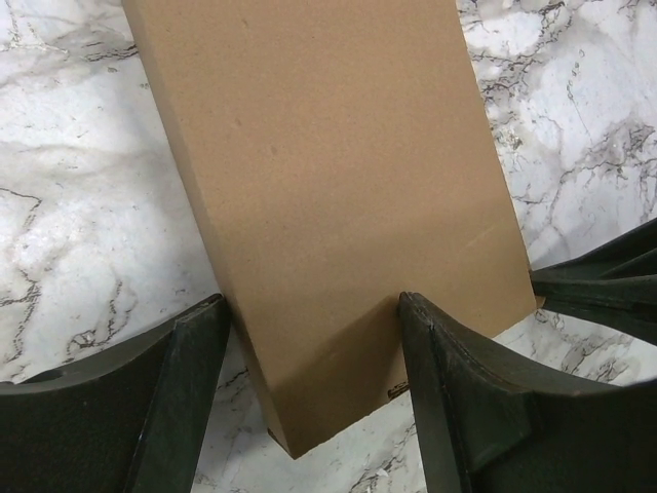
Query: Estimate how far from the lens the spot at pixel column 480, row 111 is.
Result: 17.7 centimetres
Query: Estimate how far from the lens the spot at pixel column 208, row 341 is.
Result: 12.3 centimetres
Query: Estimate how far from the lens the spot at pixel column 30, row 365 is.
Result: 12.4 centimetres
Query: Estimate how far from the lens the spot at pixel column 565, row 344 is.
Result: 24.9 centimetres
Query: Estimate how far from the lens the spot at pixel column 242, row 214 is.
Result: 12.9 centimetres
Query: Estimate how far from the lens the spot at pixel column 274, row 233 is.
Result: 13.3 centimetres
